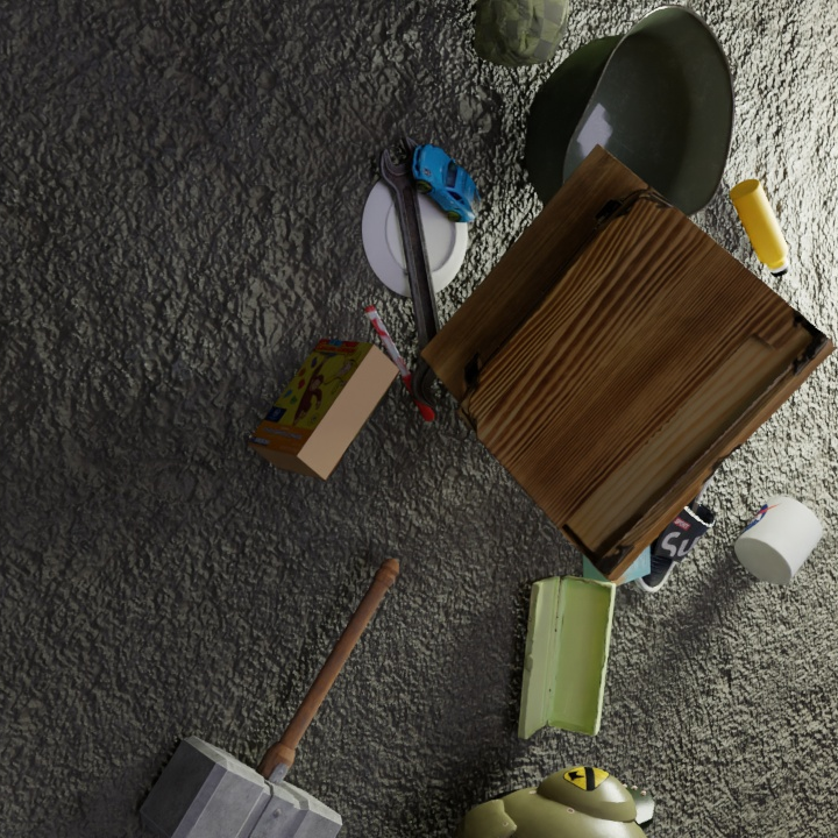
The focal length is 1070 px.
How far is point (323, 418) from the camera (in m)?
0.976
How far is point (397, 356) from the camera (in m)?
1.091
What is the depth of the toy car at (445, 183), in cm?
108.0
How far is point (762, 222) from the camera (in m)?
1.442
